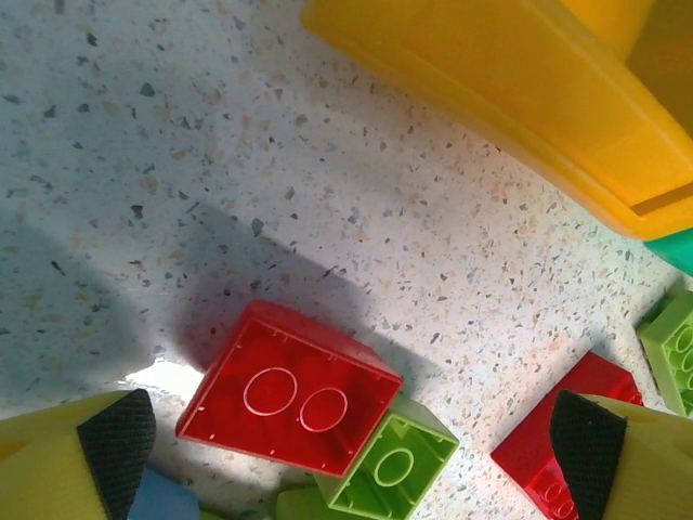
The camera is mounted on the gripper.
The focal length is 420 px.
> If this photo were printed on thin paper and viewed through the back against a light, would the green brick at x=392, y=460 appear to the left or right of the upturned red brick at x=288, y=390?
left
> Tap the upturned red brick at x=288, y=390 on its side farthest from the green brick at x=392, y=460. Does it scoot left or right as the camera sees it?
right
